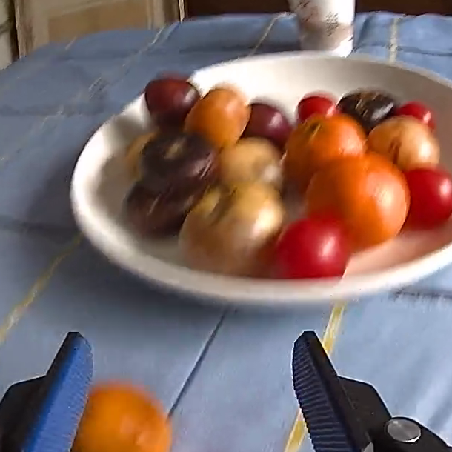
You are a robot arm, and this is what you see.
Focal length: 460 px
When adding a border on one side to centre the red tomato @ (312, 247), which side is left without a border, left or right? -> Left.
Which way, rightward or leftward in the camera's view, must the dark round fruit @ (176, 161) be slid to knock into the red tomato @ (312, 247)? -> Rightward.
